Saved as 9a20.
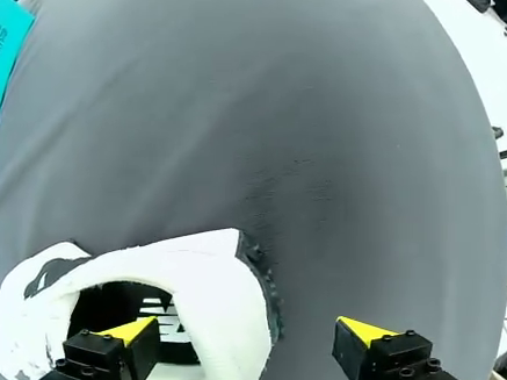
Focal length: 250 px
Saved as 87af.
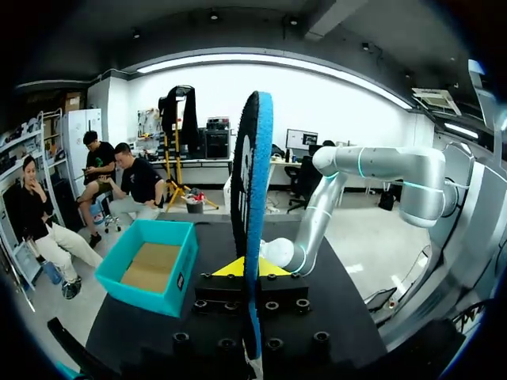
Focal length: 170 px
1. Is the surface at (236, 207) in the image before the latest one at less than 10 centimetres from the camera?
Nope
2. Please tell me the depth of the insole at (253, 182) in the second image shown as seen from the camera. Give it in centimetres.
Seen from the camera, the insole at (253, 182) in the second image shown lies at a depth of 7.9 centimetres.
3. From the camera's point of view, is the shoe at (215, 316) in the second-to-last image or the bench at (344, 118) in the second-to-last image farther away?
In terms of distance to the camera, between the bench at (344, 118) in the second-to-last image and the shoe at (215, 316) in the second-to-last image the larger belongs to the bench.
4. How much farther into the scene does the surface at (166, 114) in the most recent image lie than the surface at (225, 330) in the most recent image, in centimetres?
Depth-wise, the surface at (166, 114) in the most recent image exceeds the surface at (225, 330) in the most recent image by 176.2 centimetres.
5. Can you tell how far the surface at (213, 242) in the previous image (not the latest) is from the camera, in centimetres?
The image puts the surface at (213, 242) in the previous image (not the latest) at a depth of 14.5 centimetres.
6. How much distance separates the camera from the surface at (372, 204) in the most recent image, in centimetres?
Along the camera's viewing axis, the surface at (372, 204) in the most recent image is 299.9 centimetres out.
